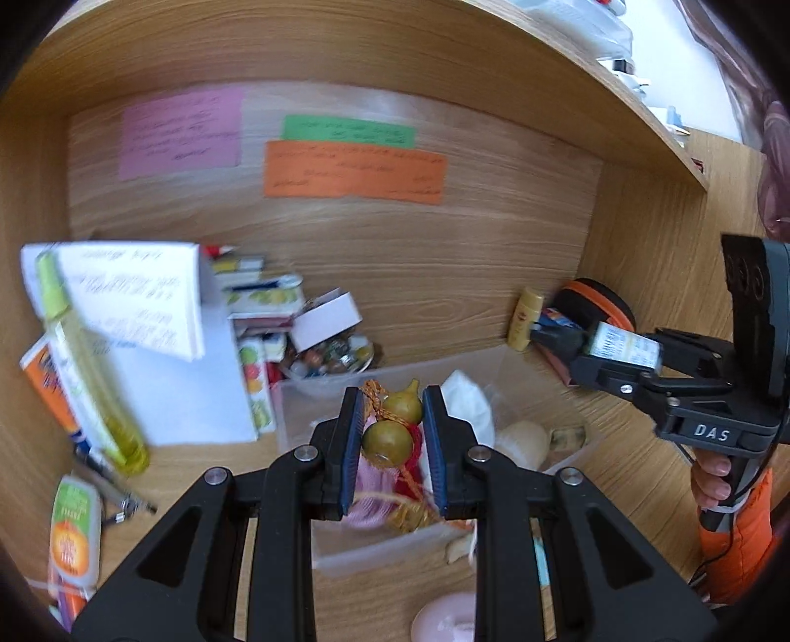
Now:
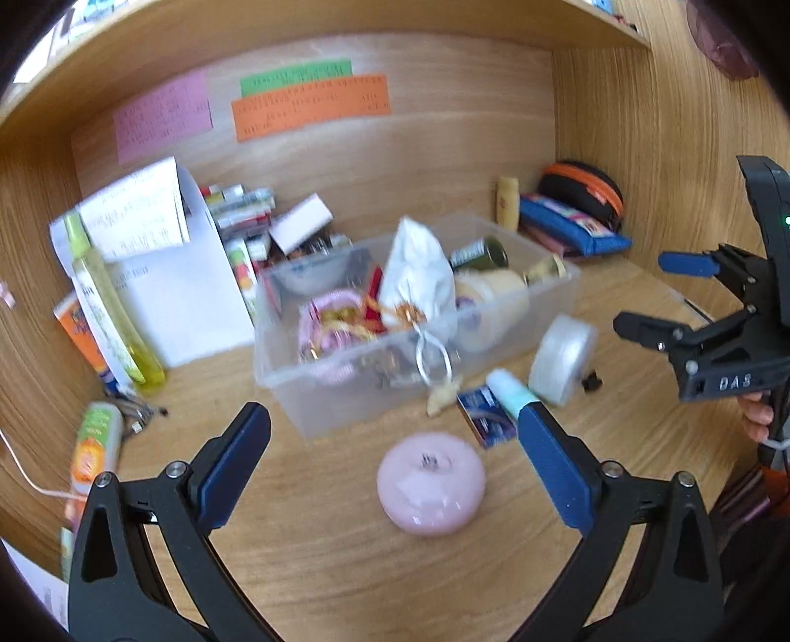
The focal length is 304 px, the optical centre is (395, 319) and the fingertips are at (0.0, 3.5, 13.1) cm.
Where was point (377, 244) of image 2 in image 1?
[408, 371]
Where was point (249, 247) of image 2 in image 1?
[264, 347]
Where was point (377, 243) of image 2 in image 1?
[408, 369]
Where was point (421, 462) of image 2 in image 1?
[459, 622]
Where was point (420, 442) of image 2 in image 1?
[456, 604]
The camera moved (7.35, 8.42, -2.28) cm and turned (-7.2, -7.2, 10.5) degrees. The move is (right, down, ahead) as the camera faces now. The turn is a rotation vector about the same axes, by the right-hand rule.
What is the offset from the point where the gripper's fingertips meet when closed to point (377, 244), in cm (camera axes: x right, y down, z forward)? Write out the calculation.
Same point in image 1: (408, 371)
Lens distortion: small
With the camera's turn undone = (408, 371) rotated by (7.2, 7.2, -10.5) degrees = (452, 326)
Shift in y = 326 - 244 = 82 px
Pixels from centre = 326 - 319 = 7 px
Depth = (focal length * move down - pixels from centre * move ahead) / shift = (304 * 8.42 - 7 * (-2.28)) / 82 = (2559.68 - (-15.96)) / 82 = 2575.64 / 82 = 31.4 cm
Right of the camera = (x - centre x) * depth / focal length = (377 - 395) * 31.4 / 304 = -1.9 cm
Down from the camera = (y - centre y) * depth / focal length = (244 - 319) * 31.4 / 304 = -7.7 cm
Offset = (right, down, depth) - fingertips = (-1.9, -7.7, 31.4) - (0.0, 3.5, 13.1) = (-1.9, -11.2, 18.3) cm
Between the fingers? no
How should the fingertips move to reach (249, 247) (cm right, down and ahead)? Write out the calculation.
Same point in image 1: (264, 347)
Lens distortion: too large to triangulate
Depth ≈ 28.7 cm
Right of the camera ≈ -15.4 cm
Down from the camera ≈ -7.6 cm
Offset = (right, down, depth) - fingertips = (-15.4, -7.6, 28.7) - (0.0, 3.5, 13.1) = (-15.4, -11.1, 15.6) cm
Between the fingers? no
